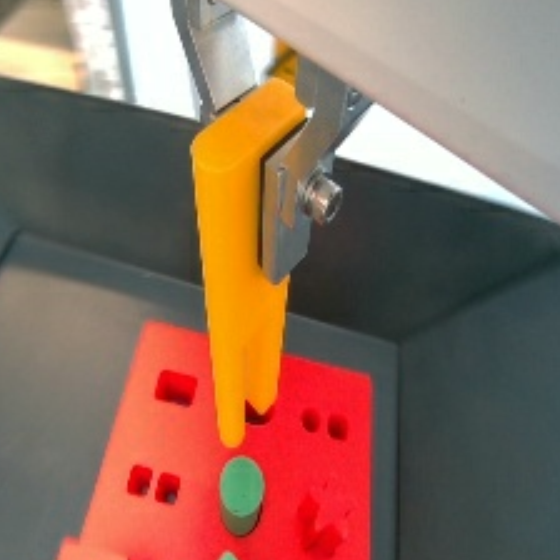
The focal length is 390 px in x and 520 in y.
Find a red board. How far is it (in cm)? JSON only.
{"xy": [153, 533], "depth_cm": 31.3}
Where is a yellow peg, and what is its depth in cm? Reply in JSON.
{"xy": [246, 313], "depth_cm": 16.4}
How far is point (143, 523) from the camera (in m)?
0.316
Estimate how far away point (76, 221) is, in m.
0.467
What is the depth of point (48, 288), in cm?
46.9
